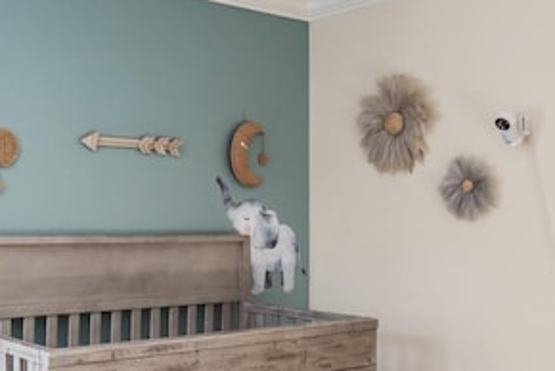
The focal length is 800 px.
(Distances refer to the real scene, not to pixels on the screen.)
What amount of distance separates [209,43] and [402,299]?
1464mm

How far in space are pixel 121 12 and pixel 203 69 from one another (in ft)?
1.62

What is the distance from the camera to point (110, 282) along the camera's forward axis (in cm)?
319

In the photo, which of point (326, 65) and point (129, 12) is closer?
point (129, 12)

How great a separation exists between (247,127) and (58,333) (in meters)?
1.32

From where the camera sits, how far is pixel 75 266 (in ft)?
10.1

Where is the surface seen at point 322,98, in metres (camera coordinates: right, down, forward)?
(0.22, -0.43, 4.05)

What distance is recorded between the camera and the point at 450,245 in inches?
138

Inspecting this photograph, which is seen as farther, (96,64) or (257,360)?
(96,64)

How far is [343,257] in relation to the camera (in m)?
3.94

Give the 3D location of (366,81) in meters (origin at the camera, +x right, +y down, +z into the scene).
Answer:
(0.41, -0.49, 3.85)

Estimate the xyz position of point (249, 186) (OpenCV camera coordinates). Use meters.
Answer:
(-0.14, 0.01, 3.83)

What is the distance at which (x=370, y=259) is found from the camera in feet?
12.5

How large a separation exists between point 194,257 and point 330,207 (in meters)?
0.82

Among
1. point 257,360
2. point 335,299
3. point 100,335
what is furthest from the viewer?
point 335,299

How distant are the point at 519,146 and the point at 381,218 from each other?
744mm

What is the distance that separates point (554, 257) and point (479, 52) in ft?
2.92

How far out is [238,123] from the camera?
12.5ft

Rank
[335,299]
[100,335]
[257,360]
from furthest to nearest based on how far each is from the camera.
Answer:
1. [335,299]
2. [100,335]
3. [257,360]

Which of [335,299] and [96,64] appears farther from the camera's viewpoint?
[335,299]

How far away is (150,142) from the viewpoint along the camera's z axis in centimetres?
342

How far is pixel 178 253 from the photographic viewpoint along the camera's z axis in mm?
3451

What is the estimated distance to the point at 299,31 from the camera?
4084 millimetres
